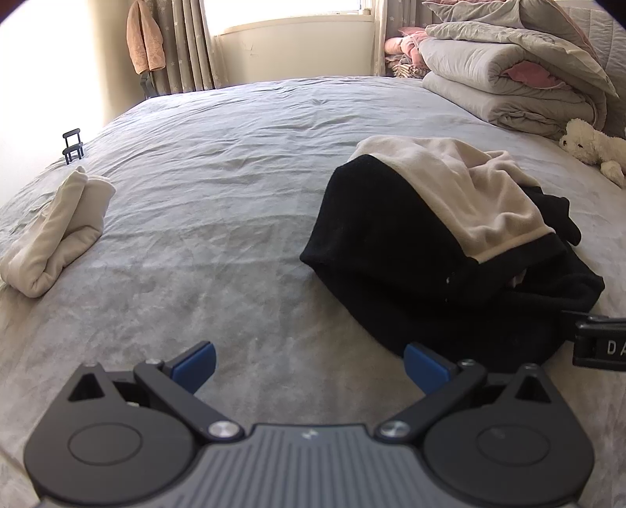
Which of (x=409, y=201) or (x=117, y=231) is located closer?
(x=409, y=201)

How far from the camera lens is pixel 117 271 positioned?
23.5 cm

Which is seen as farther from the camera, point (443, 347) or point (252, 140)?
point (252, 140)

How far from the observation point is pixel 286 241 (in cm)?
24.6

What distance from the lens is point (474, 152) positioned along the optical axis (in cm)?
25.9

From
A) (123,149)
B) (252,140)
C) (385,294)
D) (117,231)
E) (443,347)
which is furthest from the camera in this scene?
(123,149)

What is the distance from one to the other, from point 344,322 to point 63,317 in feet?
0.81

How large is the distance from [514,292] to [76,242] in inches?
16.72

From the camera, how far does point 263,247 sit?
0.24m

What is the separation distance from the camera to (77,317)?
0.637 feet

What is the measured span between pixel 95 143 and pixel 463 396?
1167mm

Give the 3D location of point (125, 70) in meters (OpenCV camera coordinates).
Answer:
(-1.463, -1.629, 1.546)

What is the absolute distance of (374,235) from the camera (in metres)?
0.17

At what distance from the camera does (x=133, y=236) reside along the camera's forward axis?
0.903 ft

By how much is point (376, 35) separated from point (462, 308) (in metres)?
2.31

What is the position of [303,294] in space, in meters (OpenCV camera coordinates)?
(-0.004, 0.013, 0.203)

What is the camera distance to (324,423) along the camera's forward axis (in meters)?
0.14

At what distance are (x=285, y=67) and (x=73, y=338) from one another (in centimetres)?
238.7

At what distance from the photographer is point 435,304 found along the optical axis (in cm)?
16.3

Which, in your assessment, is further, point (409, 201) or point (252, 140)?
point (252, 140)

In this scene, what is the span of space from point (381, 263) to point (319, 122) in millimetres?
466

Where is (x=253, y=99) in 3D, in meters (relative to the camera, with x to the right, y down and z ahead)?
(-0.179, -0.570, 0.813)

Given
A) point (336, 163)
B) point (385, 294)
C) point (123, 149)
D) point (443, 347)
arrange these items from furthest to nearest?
point (123, 149) > point (336, 163) > point (385, 294) > point (443, 347)
